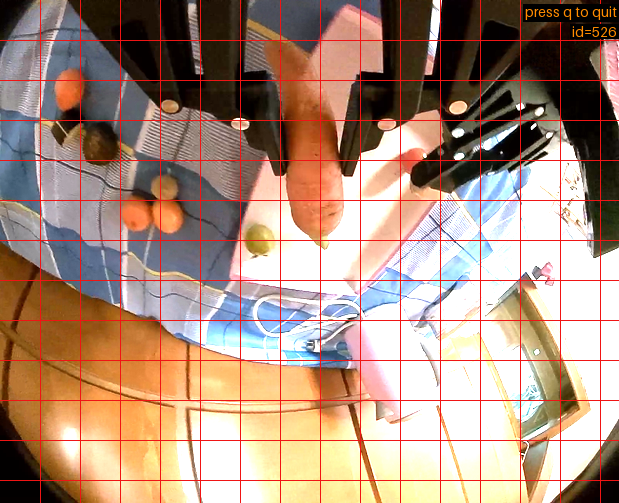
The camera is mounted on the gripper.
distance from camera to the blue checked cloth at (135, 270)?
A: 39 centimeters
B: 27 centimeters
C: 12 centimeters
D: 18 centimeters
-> B
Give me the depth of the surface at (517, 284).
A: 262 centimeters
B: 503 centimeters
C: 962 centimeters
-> A
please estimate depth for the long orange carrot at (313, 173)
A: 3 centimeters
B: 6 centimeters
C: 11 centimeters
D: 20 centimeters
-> C
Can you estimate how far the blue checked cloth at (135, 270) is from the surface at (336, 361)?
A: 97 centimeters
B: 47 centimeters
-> B
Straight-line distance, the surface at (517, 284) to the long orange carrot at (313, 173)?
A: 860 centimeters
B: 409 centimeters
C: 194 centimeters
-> B
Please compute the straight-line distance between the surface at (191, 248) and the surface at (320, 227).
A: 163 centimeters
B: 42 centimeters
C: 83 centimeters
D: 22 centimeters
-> D
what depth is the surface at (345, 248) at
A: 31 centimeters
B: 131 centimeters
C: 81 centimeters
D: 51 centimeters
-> A
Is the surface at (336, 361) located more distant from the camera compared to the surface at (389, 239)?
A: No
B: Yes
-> B
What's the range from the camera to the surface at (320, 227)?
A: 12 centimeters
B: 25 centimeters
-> A
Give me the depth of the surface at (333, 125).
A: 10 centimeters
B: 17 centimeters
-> A
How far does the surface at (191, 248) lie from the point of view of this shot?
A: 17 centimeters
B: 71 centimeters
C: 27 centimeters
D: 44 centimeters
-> C
